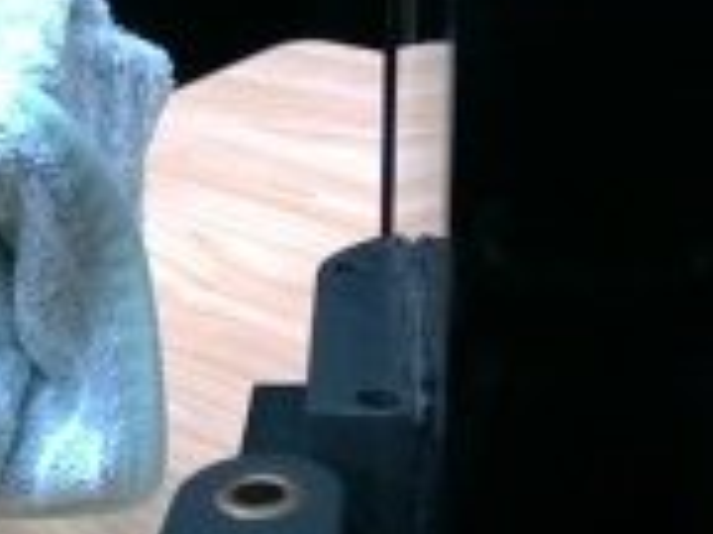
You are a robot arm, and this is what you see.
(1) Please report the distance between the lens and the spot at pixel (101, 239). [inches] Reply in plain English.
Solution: The camera's distance to the spot at pixel (101, 239) comes out to 8.0 inches.
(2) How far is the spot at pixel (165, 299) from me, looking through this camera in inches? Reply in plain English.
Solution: The spot at pixel (165, 299) sits 17.9 inches from the camera.
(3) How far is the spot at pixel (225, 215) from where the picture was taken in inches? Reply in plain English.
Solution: Along the camera's viewing axis, the spot at pixel (225, 215) is 20.3 inches out.
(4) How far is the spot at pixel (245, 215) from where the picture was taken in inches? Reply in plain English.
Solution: The image puts the spot at pixel (245, 215) at a depth of 20.2 inches.
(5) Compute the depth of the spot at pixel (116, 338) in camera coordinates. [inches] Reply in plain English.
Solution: The spot at pixel (116, 338) lies at roughly 8.4 inches from the camera.
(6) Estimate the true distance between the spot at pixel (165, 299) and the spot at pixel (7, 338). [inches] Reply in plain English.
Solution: Straight-line distance, the spot at pixel (165, 299) to the spot at pixel (7, 338): 9.6 inches.
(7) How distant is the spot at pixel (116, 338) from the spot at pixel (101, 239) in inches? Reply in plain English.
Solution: In the real scene, the spot at pixel (101, 239) and the spot at pixel (116, 338) are separated by 0.9 inches, point to point.
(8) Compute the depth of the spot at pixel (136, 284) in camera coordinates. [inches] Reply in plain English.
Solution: The spot at pixel (136, 284) lies at roughly 8.3 inches from the camera.
